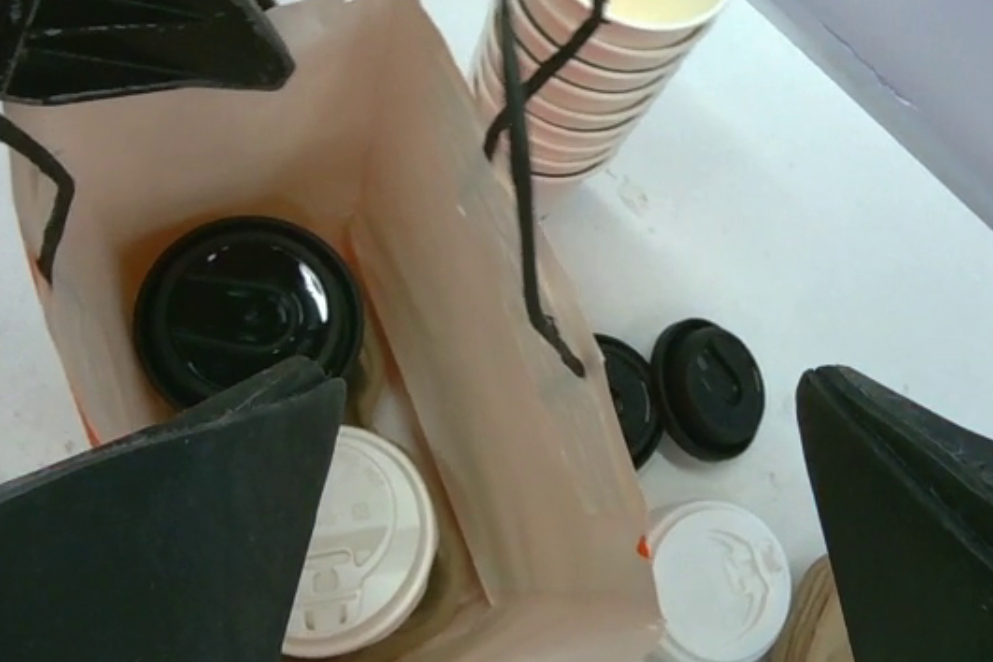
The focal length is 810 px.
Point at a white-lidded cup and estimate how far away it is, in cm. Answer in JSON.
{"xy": [356, 548], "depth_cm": 31.9}
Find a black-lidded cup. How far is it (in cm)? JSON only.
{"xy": [242, 309], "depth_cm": 32.3}
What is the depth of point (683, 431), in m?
0.474
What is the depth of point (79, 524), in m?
0.074
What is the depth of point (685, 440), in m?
0.475
